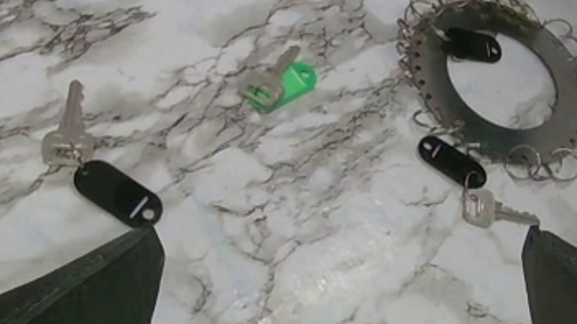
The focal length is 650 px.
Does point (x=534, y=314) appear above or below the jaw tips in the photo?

below

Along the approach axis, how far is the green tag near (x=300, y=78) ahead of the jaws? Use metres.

0.220 m

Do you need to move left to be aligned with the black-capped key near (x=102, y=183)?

yep

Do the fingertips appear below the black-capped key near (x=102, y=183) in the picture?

yep

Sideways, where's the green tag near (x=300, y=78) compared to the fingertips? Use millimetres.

36 mm left

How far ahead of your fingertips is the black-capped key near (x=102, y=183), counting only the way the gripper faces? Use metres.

0.125 m

